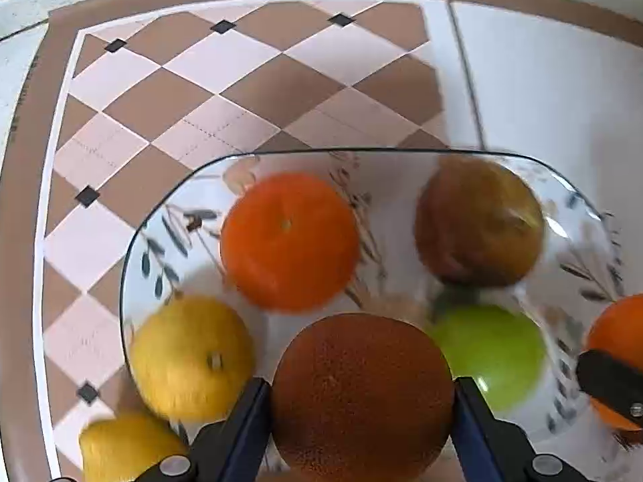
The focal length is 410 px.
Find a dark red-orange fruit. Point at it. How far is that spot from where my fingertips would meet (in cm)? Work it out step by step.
Where the fingertips would meet: at (356, 384), depth ~ 13.1 cm
Dark red-orange fruit: at (360, 386), depth ~ 9.7 cm
Ahead = object depth - fingertip depth = 9.7 - 13.1 = -3.4 cm
Right of the fingertips ~ 0.1 cm
Down from the fingertips ~ -0.8 cm
Straight-line distance = sqrt(ahead**2 + right**2 + down**2) = sqrt((-3.4)**2 + 0.1**2 + (-0.8)**2) = 3.5 cm
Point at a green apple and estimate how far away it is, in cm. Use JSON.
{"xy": [490, 344], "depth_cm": 17.0}
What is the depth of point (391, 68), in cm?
24.4
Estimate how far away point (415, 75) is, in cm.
24.5
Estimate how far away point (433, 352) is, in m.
0.110
